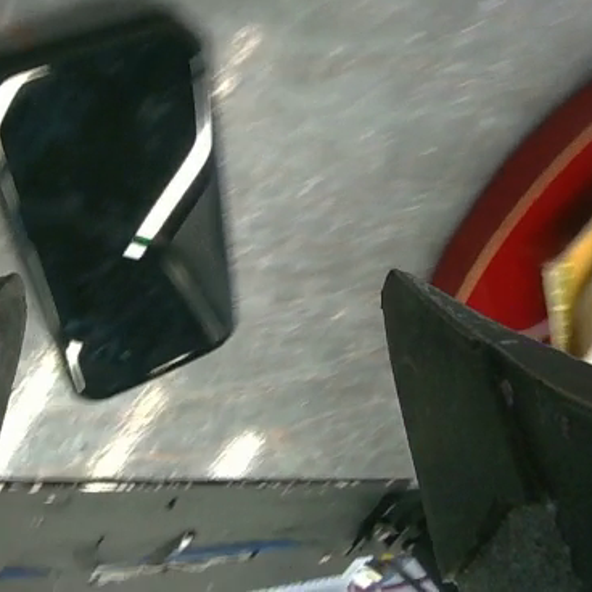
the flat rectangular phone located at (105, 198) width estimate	75 mm
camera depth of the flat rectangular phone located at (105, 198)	216 mm
